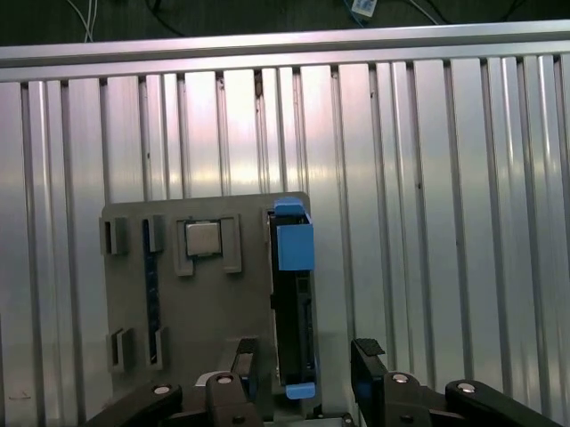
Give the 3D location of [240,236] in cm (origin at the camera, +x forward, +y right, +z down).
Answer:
(34.8, -4.2, 1.8)

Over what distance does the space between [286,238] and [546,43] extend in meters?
0.38

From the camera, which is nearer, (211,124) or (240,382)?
(240,382)

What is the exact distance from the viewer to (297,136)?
370 mm

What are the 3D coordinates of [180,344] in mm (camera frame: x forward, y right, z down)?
(350, -102, 126)

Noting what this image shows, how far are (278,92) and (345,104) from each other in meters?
0.07

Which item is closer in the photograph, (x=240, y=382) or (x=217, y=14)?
(x=240, y=382)

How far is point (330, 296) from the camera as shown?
1.189 feet

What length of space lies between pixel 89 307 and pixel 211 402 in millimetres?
314

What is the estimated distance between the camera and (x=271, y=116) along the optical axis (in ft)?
1.20

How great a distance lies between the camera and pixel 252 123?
0.37 meters

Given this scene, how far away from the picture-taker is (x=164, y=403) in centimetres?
10.0

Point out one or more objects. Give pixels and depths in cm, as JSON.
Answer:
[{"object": "grey holder", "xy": [206, 312], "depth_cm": 35.0}, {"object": "disk", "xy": [293, 245], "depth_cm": 20.2}, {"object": "table", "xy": [445, 222], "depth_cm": 36.8}]

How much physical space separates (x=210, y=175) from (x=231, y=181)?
2.2cm

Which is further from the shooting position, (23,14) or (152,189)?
(23,14)

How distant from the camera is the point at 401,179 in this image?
36.9 centimetres

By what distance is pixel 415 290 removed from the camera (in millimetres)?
365

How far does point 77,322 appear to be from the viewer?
1.179ft
